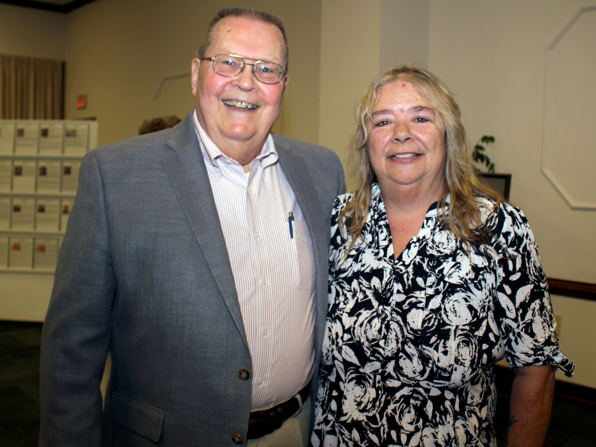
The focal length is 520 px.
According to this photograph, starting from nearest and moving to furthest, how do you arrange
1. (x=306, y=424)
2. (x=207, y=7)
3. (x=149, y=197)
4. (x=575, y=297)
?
(x=149, y=197) < (x=306, y=424) < (x=575, y=297) < (x=207, y=7)

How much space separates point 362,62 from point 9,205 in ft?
12.4

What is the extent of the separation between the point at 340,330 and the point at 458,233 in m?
0.43

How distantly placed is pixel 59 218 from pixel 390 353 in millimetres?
4690

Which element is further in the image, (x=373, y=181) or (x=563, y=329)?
(x=563, y=329)

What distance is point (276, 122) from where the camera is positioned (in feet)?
16.8

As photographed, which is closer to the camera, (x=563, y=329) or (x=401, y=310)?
(x=401, y=310)

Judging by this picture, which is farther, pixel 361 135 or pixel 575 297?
pixel 575 297

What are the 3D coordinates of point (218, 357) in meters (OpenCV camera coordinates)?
(-0.19, 0.33, 1.27)

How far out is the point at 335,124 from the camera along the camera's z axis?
13.9 ft

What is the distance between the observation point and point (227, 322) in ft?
4.17

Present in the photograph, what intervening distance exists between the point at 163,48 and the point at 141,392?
610 cm

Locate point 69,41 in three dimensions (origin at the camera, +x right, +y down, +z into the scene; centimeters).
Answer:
(-369, -296, 862)

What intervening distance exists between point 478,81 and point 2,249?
4791mm

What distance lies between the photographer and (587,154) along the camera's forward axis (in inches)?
137

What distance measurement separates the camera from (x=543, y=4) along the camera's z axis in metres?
3.63

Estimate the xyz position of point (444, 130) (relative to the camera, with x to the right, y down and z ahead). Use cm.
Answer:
(43, -27, 148)

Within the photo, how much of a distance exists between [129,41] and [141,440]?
6982 millimetres

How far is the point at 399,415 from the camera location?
1357 mm

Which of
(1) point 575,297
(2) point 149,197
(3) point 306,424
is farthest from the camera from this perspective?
(1) point 575,297

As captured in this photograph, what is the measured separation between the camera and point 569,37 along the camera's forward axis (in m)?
3.52

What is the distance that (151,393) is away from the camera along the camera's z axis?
4.28 ft

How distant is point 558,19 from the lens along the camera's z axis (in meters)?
3.56
